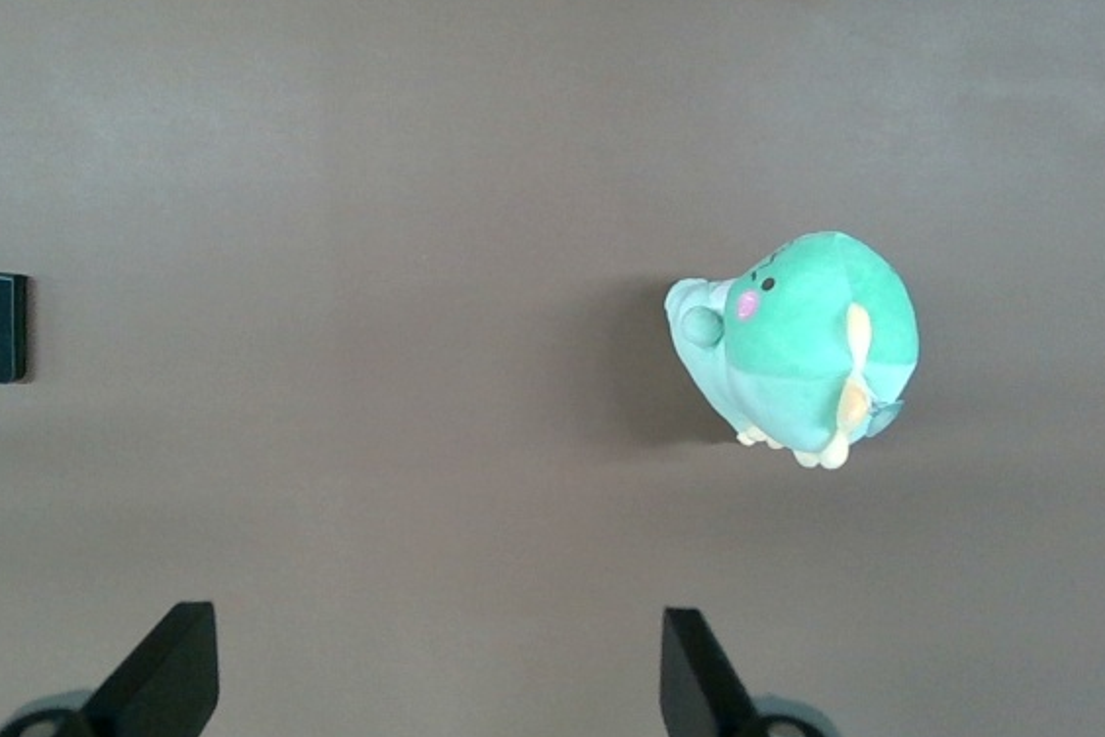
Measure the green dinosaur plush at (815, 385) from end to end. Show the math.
Actual size ~ 12.2 cm
Opposite edges: (768, 257), (844, 463)
Size in the image = sqrt((844 - 768)**2 + (463 - 257)**2) = 220 px
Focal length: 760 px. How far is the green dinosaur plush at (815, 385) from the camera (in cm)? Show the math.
Distance from the camera = focal length * actual size / size in the image = 760 * 12.2 / 220 = 42.1 cm
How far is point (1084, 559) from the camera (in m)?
0.607
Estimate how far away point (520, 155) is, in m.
0.560
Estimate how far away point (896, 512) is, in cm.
60.2
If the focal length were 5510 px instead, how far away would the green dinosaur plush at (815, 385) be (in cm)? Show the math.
Distance from the camera = focal length * actual size / size in the image = 5510 * 12.2 / 220 = 305.6 cm
